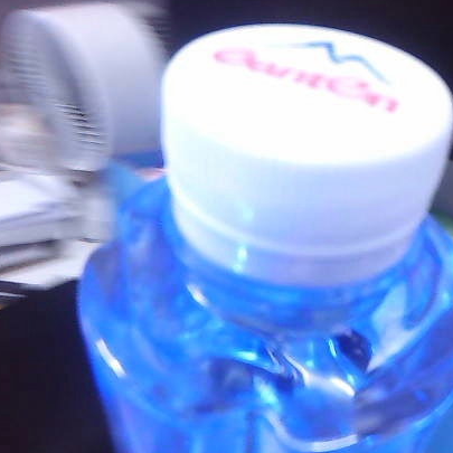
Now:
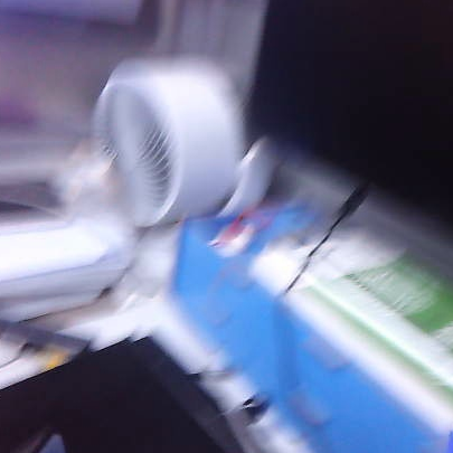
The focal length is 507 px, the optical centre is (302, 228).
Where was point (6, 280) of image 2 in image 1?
out of view
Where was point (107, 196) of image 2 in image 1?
[46, 143]
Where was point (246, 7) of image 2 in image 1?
out of view
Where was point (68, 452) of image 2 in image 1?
on the gripper
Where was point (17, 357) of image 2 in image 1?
out of view
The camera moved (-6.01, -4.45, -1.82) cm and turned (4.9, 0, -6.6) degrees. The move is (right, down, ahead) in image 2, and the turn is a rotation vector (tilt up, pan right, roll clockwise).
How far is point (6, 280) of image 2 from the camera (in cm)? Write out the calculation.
In image 1: out of view, so can't triangulate
Depth ≈ 53.4 cm
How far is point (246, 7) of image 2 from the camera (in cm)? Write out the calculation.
In image 1: out of view, so can't triangulate
Depth ≈ 78.3 cm
